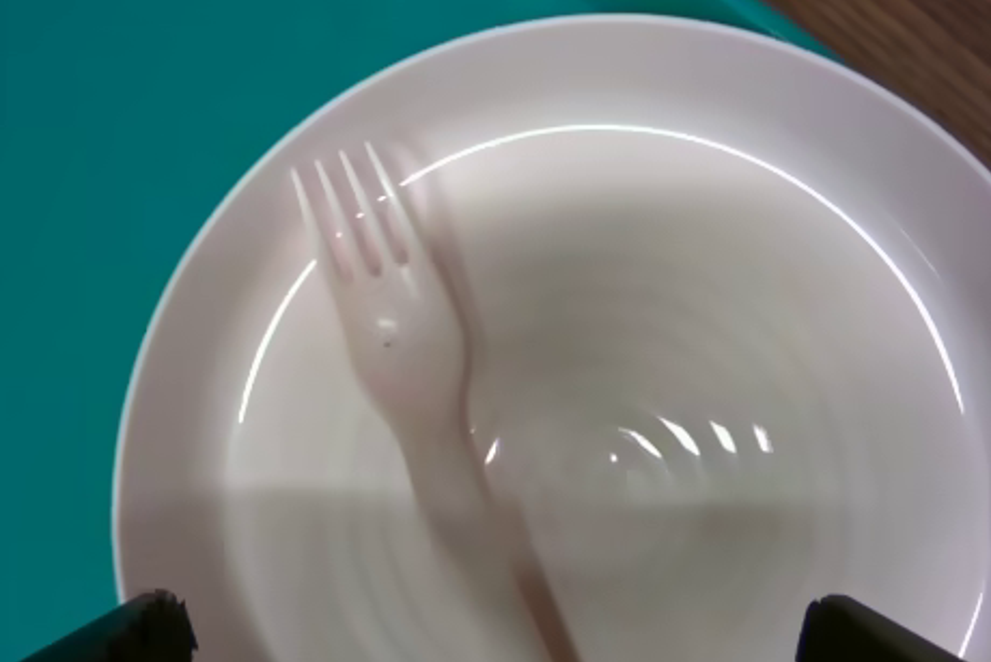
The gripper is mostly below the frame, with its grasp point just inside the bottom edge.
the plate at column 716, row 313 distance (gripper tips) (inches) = 3
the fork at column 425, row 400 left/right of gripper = left
